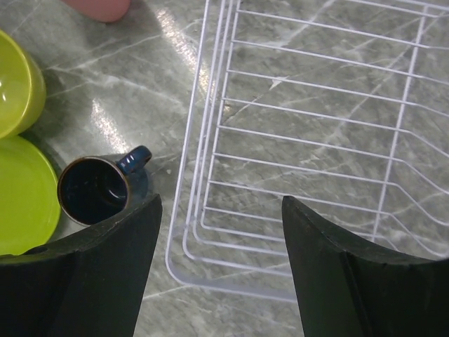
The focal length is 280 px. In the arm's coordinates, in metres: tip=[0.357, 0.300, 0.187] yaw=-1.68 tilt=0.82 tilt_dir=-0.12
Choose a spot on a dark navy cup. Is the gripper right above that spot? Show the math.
Dark navy cup: at (97, 186)
Spot straight below the gripper: (224, 174)
Gap right in the image ≈ -0.136 m
Gap up in the image ≈ -0.010 m
Image right, in the arm's axes = (cos(yaw), sin(yaw)) = (cos(-1.68), sin(-1.68)) = (-0.109, -0.994)
Image up, in the arm's axes = (-sin(yaw), cos(yaw)) = (0.994, -0.109)
Move = gap right × image right + gap up × image up = -0.136 × (-0.109, -0.994) + (-0.010) × (0.994, -0.109) = (0.005, 0.136) m
New position = tip + move = (0.357, 0.300) + (0.005, 0.136) = (0.362, 0.436) m
Distance to move = √(0.005² + 0.136²) = 0.136 m
Lined up (within 0.02 m)? 0.136 ≥ 0.02, so no
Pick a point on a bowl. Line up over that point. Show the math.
Bowl: at (12, 80)
Spot straight below the gripper: (224, 174)
Gap right in the image ≈ -0.226 m
Gap up in the image ≈ 0.104 m
Image right, in the arm's axes = (cos(yaw), sin(yaw)) = (cos(-1.68), sin(-1.68)) = (-0.109, -0.994)
Image up, in the arm's axes = (-sin(yaw), cos(yaw)) = (0.994, -0.109)
Move = gap right × image right + gap up × image up = -0.226 × (-0.109, -0.994) + 0.104 × (0.994, -0.109) = (0.128, 0.213) m
New position = tip + move = (0.357, 0.300) + (0.128, 0.213) = (0.485, 0.513) m
Distance to move = √(0.128² + 0.213²) = 0.249 m
Lined up before the move (within 0.02 m)? 0.249 ≥ 0.02, so no
